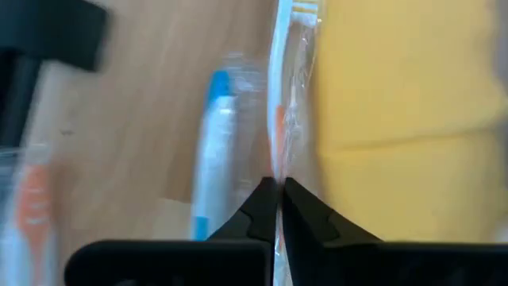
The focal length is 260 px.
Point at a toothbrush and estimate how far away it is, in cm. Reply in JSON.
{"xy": [214, 169], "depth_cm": 10.5}
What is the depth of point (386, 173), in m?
0.12
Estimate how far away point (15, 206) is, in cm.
9.5
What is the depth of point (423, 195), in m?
0.13
